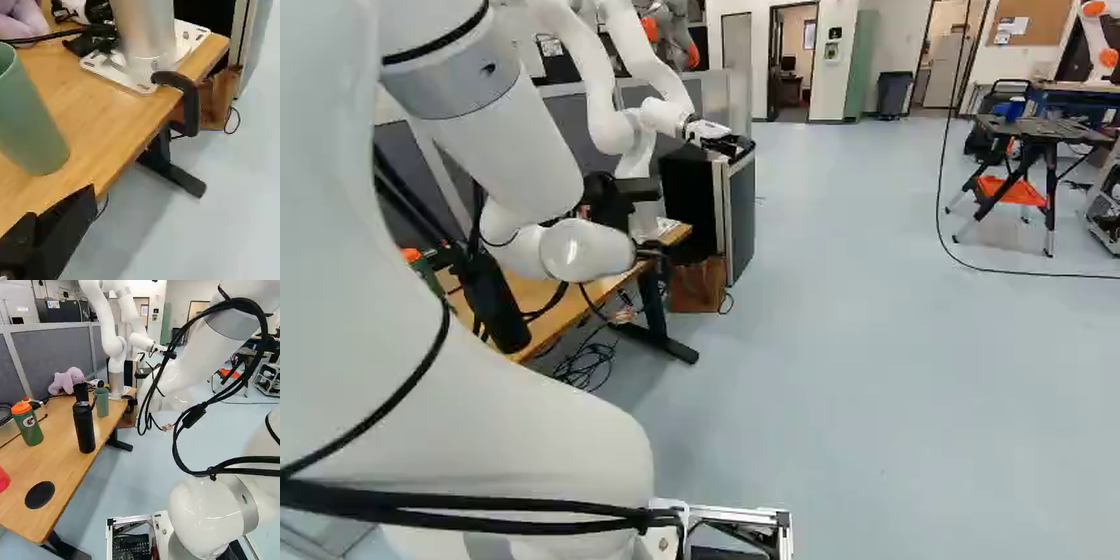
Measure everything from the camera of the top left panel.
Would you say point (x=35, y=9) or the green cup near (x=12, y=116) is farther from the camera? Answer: point (x=35, y=9)
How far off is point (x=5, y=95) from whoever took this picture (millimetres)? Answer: 278 mm
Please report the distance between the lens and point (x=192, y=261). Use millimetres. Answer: 899 mm
